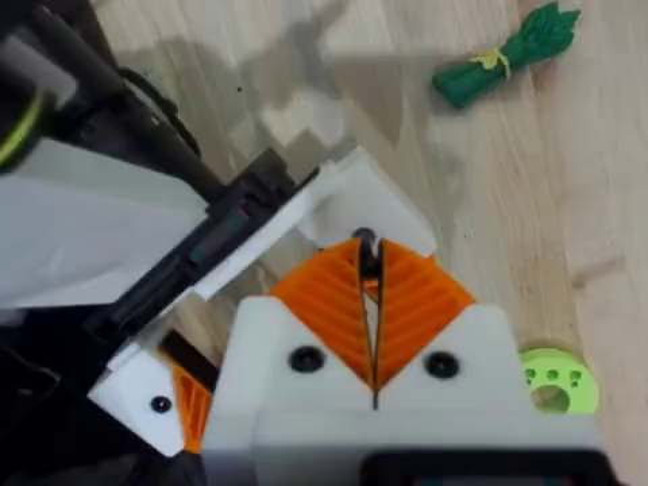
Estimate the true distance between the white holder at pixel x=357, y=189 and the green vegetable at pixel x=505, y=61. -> approx 0.200 m
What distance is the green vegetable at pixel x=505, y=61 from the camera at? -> Its depth is about 0.329 m.
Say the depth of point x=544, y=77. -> 0.348 m from the camera.
